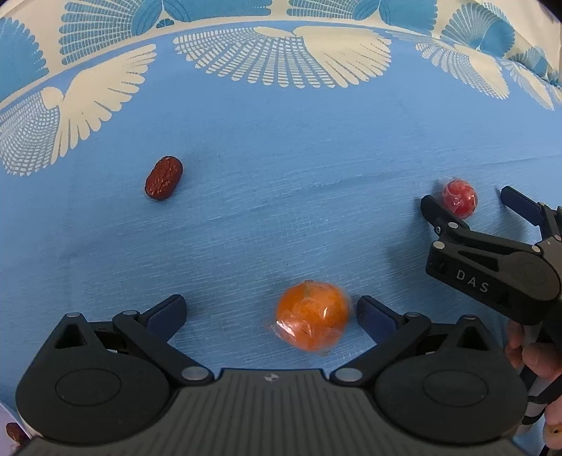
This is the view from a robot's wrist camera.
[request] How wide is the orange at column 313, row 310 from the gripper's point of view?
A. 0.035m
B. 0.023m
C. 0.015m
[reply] A
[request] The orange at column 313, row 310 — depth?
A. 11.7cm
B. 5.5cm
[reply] A
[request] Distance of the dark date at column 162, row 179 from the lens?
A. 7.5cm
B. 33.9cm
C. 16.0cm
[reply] C
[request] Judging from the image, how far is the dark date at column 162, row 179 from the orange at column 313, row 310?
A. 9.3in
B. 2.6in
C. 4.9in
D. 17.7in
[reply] C
